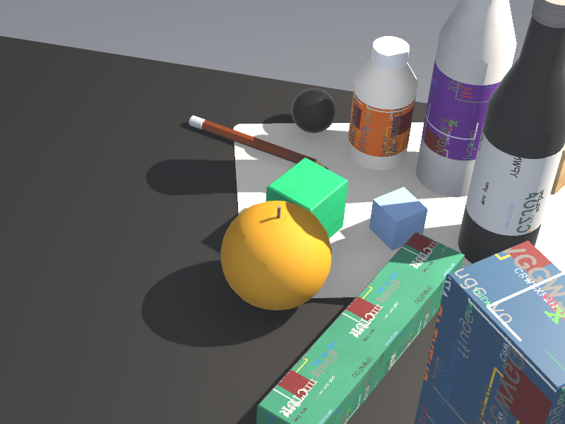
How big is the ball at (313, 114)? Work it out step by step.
Actual span: about 3.8 cm
Edges: (313, 88), (313, 132)
Span in pixels = 132 - 88 = 44 px
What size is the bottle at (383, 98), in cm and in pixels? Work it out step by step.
Actual span: about 11.6 cm
Edges: (373, 169), (393, 36)
Span in pixels = sqrt((393 - 373)^2 + (169 - 36)^2) = 134 px
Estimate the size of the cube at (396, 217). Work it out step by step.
Actual span: about 4.3 cm
Edges: (378, 236), (416, 198)
Span in pixels = sqrt((416 - 378)^2 + (236 - 198)^2) = 54 px
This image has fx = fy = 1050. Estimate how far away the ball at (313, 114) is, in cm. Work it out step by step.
Distance from the camera = focal length * actual span / span in pixels = 1050 * 3.8 / 44 = 90.7 cm
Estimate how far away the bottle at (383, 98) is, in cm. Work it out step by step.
Distance from the camera = focal length * actual span / span in pixels = 1050 * 11.6 / 134 = 90.9 cm
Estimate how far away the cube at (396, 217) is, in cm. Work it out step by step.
Distance from the camera = focal length * actual span / span in pixels = 1050 * 4.3 / 54 = 83.6 cm
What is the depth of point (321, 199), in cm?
79.9
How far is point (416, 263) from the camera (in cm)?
77.5
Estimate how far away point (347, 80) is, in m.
2.462
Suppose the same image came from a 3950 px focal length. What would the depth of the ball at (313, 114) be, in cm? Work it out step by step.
Distance from the camera = focal length * actual span / span in pixels = 3950 * 3.8 / 44 = 341.1 cm
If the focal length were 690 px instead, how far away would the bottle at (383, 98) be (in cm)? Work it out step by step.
Distance from the camera = focal length * actual span / span in pixels = 690 * 11.6 / 134 = 59.7 cm
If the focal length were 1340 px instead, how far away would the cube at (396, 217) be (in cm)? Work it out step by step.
Distance from the camera = focal length * actual span / span in pixels = 1340 * 4.3 / 54 = 106.7 cm
